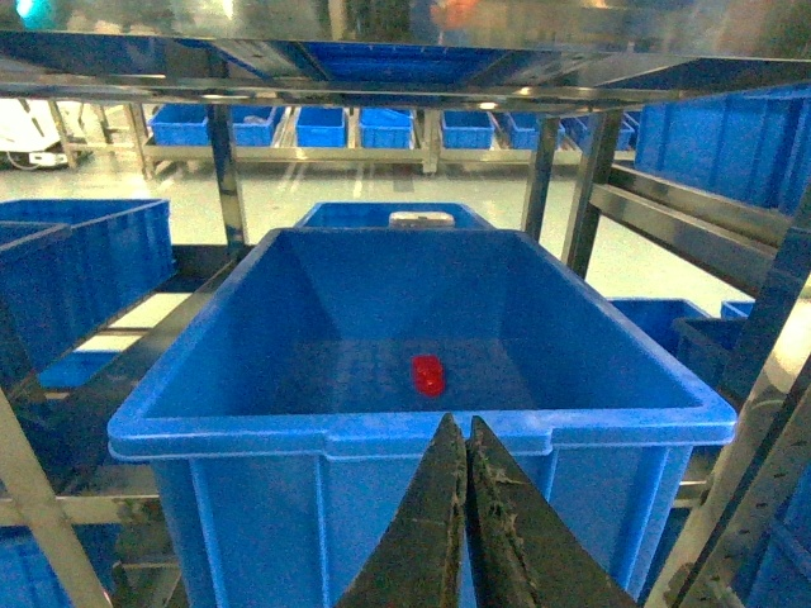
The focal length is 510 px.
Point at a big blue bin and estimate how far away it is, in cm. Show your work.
Pixel: (262, 480)
Edges: (111, 419), (732, 412)
Apparent size = √((732 - 111)² + (419 - 412)²) = 621 px
Actual size ≈ 35.1 cm
Depth = focal length × actual size / apparent size = 510 × 35.1 / 621 = 28.8 cm
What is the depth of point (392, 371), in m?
0.680
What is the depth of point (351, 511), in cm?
29.2
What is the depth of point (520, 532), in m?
0.069
